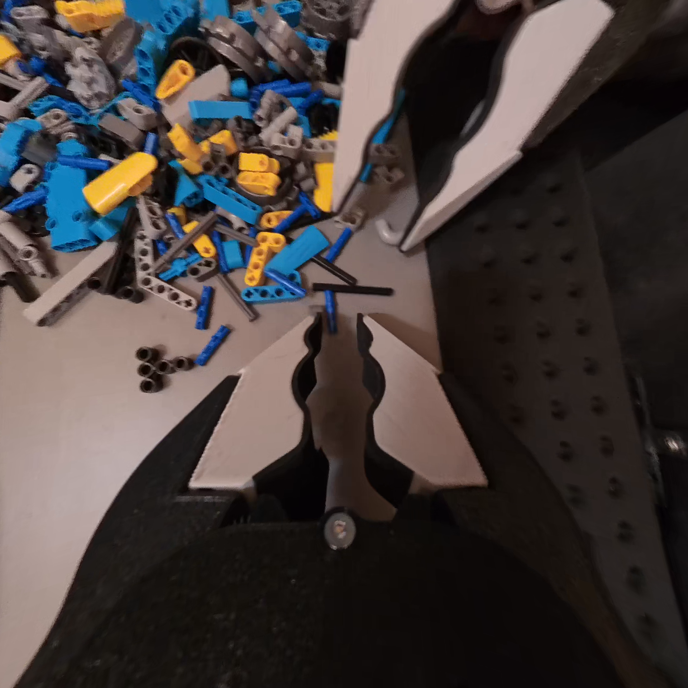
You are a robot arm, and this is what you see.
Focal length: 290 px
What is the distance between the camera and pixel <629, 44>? 9.5 cm
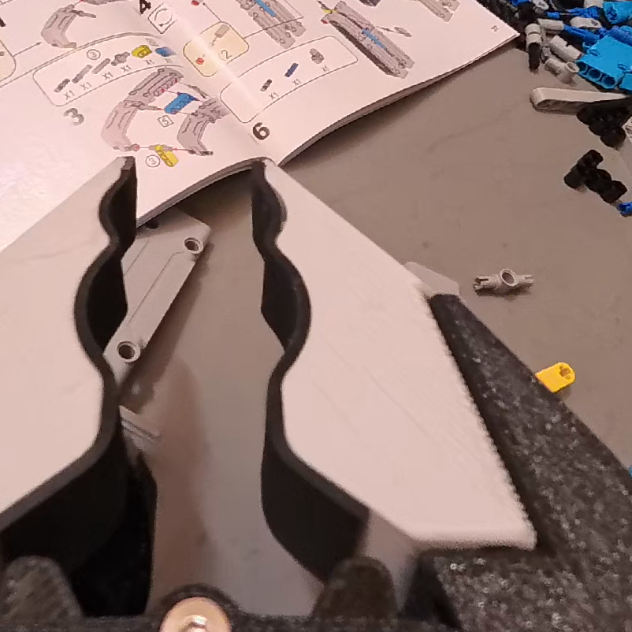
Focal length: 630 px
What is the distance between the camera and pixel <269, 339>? 21.6 cm
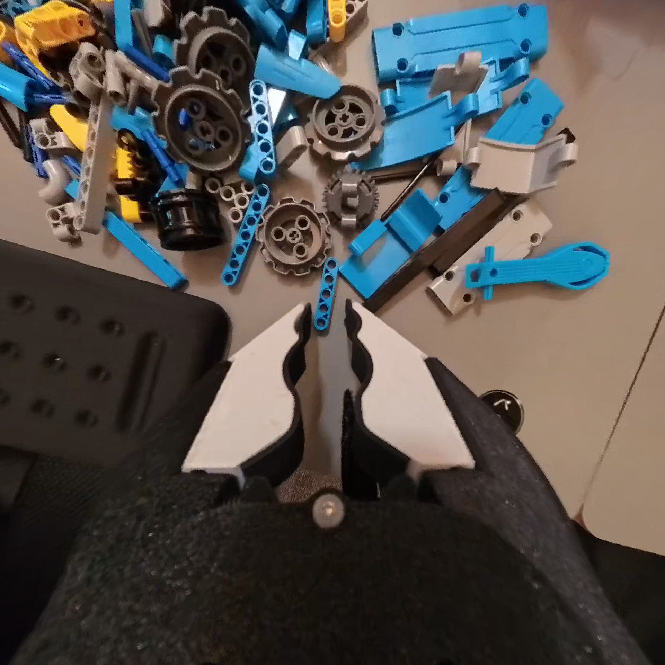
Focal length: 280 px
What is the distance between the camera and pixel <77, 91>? 12.9 cm
